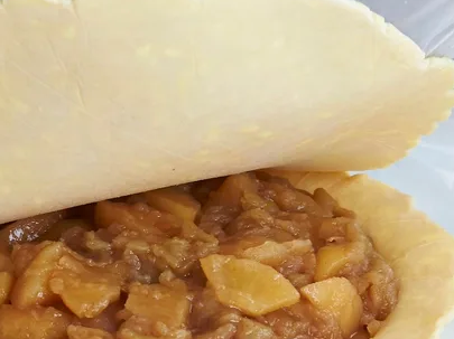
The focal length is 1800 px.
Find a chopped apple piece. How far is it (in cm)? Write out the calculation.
Pixel: (249, 284)
Edge pixels: (202, 266), (296, 302)
Size in the image = sqrt((296 - 202)^2 + (302 - 266)^2) = 101 px
Physical size ≈ 4.4 cm
Depth = focal length * physical size / size in the image = 1800 * 4.4 / 101 = 78.4 cm
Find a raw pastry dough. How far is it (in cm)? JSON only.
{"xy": [95, 107], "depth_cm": 73.0}
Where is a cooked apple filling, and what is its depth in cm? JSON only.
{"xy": [155, 294], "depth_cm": 79.0}
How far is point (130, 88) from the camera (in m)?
0.722
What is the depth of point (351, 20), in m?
0.716
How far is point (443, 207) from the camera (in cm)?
100.1
